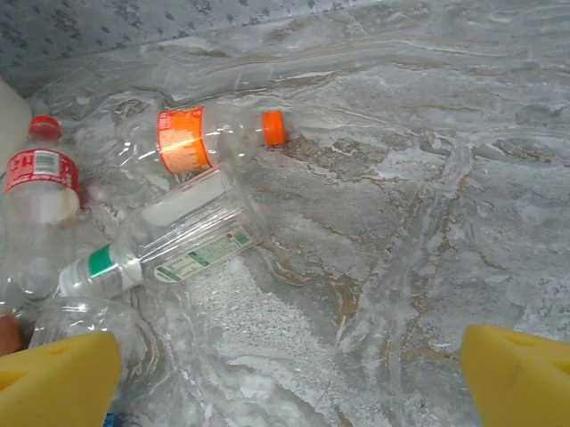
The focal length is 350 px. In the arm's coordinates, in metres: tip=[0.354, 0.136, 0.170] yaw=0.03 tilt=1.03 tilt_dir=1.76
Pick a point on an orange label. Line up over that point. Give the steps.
Orange label: at (181, 142)
Where the gripper would land: (356, 395)
Error right in the image ≈ -0.121 m
Error up in the image ≈ 0.199 m
Image right, in the arm's axes = (cos(yaw), sin(yaw)) = (cos(0.03), sin(0.03)) = (1.000, 0.030)
Image up, in the arm's axes = (-sin(yaw), cos(yaw)) = (-0.030, 1.000)
Move = error right · image right + error up · image up = -0.121 · (1.000, 0.030) + 0.199 · (-0.030, 1.000) = (-0.127, 0.195) m
Target = tip + move = (0.354, 0.136) + (-0.127, 0.195) = (0.227, 0.331) m
Distance to move = √((-0.127)² + 0.195²) = 0.233 m
Lined up to begin with (within 0.02 m)? 0.233 ≥ 0.02, so no
